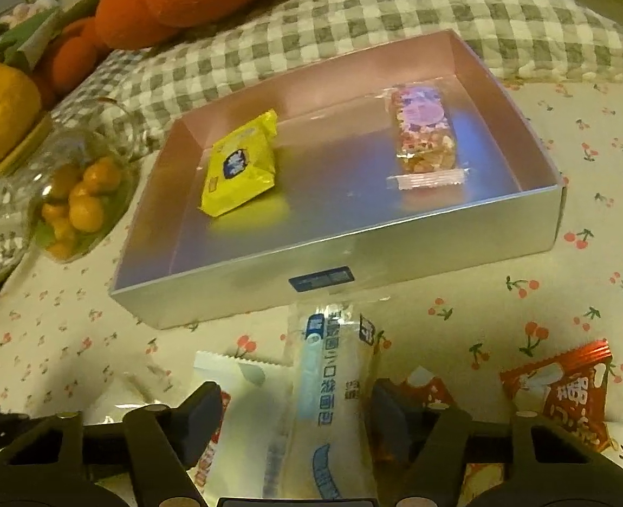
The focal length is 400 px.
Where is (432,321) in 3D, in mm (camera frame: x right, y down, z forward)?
(58, 32, 187)

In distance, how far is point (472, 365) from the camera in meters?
0.167

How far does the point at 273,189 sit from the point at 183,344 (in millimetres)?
127

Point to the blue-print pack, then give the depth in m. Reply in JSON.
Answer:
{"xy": [333, 394], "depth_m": 0.155}

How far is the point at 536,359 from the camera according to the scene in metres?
0.157

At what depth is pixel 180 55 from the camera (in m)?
0.378

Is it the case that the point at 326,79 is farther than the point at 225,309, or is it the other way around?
the point at 326,79

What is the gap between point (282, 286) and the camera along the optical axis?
209mm

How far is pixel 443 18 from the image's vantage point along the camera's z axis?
0.283 meters

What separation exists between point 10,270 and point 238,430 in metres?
0.370

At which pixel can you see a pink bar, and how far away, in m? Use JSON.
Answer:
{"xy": [422, 134], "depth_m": 0.231}

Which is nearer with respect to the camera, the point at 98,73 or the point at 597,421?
the point at 597,421

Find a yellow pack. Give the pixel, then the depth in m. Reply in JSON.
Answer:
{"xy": [241, 168], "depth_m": 0.279}

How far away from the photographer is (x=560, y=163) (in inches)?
8.55

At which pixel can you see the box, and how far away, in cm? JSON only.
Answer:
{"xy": [460, 236], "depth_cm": 17.9}

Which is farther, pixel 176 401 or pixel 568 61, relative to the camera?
pixel 568 61

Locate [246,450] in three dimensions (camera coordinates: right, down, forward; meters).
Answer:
(-0.028, 0.084, 0.157)

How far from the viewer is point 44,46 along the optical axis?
0.529 meters

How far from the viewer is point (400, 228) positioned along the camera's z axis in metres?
0.175

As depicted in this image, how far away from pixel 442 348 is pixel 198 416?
11.8 centimetres

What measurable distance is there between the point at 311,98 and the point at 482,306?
0.229 meters
